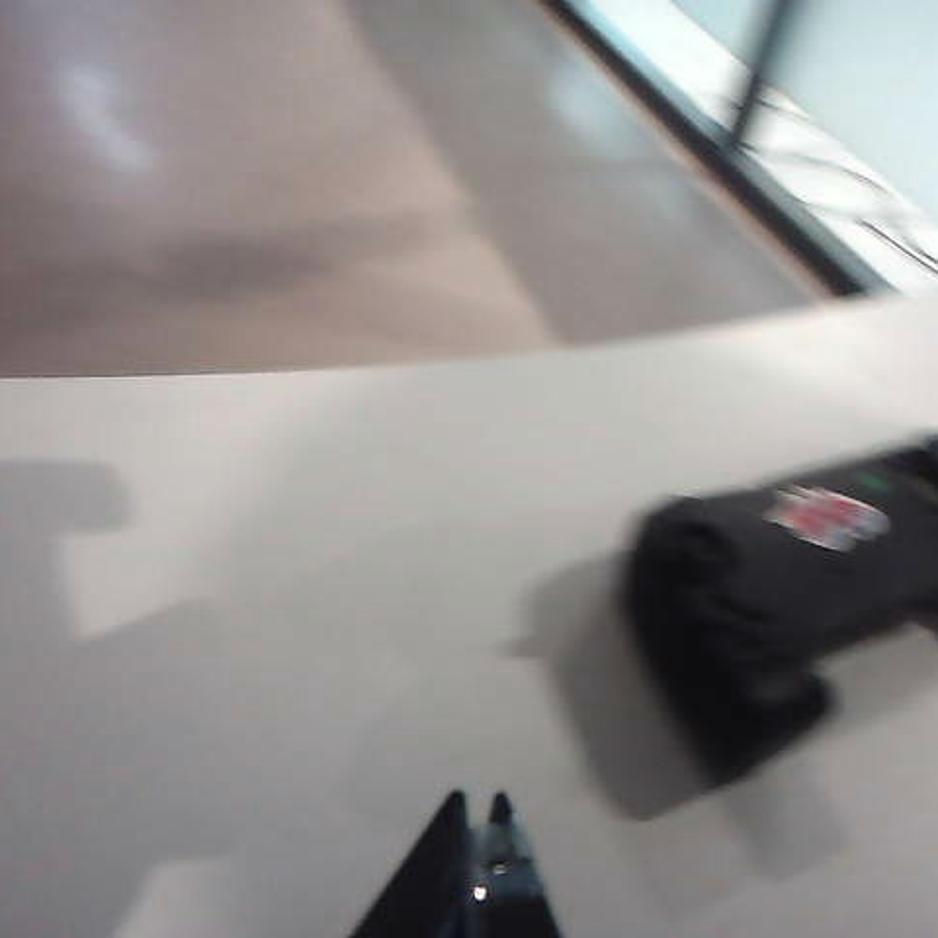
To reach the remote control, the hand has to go right.
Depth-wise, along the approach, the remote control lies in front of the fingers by 10.0 in.
